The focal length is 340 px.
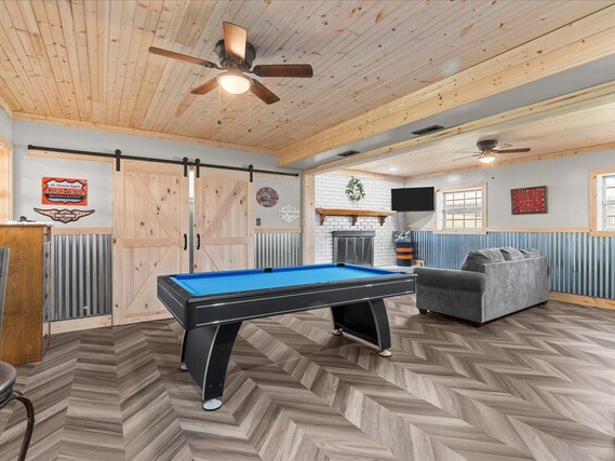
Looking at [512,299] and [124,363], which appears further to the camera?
[512,299]

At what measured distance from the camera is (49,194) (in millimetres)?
4197

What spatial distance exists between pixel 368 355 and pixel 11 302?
3.41 meters

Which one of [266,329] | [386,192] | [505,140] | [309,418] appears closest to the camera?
[309,418]

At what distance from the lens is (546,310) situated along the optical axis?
5.03 metres

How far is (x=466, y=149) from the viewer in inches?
231

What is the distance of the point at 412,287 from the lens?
3257 millimetres

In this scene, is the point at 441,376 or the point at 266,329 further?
the point at 266,329

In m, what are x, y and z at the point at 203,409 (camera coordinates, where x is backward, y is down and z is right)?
(-2.37, 1.26, -0.73)

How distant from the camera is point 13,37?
246 centimetres

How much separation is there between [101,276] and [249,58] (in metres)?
3.52

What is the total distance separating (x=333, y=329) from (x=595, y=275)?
444cm

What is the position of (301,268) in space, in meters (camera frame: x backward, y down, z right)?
(-3.89, 0.44, -0.07)

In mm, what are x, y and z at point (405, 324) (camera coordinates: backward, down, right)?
(-4348, 1225, 1285)

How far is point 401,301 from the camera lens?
5624 mm

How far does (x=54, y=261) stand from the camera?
13.6 ft

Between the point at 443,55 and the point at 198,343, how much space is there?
9.91 feet

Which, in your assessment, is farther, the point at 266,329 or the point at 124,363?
the point at 266,329

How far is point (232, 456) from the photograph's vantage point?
1894 millimetres

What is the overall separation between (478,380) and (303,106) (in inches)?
125

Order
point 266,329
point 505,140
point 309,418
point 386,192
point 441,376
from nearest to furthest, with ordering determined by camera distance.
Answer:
point 309,418 → point 441,376 → point 266,329 → point 505,140 → point 386,192

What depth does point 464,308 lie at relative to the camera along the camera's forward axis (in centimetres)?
428

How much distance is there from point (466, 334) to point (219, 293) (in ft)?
9.95
